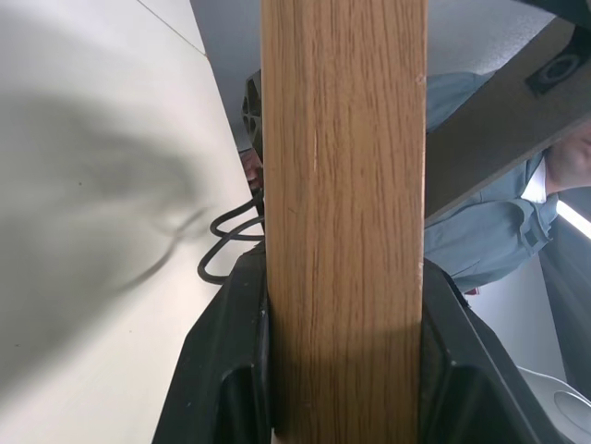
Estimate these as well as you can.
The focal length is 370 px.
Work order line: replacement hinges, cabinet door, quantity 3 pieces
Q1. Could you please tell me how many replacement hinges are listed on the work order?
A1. 3 pieces

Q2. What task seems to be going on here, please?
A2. Gripping a piece of wood

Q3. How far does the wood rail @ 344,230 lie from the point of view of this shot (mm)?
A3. Roughly 66 millimeters.

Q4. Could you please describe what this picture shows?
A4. A long piece of brown wood-grained material is held between two black gripper fingers, with a white surface on the left, looped dark cables, and a person in a blue-grey shirt in the background.

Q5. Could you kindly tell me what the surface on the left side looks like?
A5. Plain, white and smooth, with shadows

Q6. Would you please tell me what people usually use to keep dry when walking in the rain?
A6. An umbrella or a raincoat

